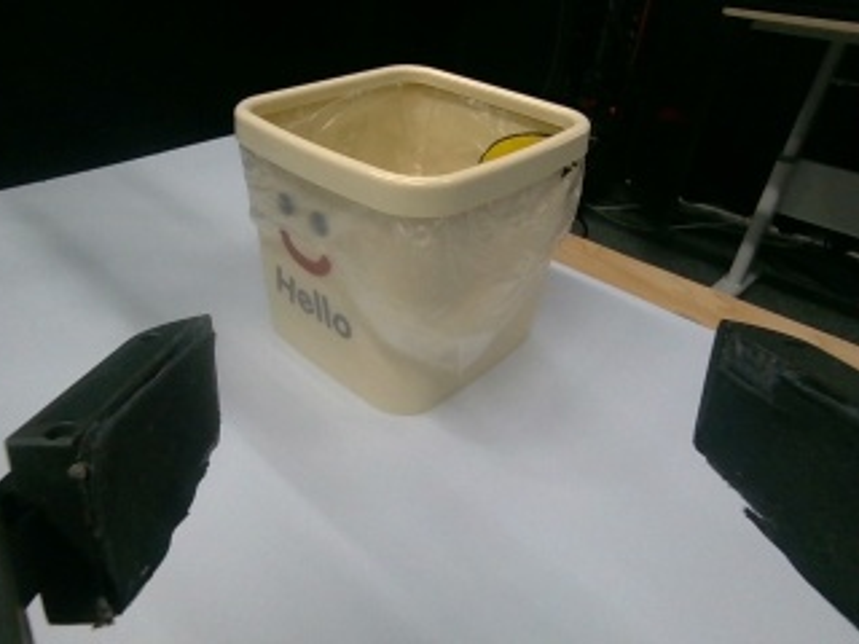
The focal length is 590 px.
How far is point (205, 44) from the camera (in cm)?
76.5
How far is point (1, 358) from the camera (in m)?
0.36
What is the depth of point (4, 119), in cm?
61.0
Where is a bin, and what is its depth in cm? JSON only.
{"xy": [414, 261], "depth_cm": 26.8}
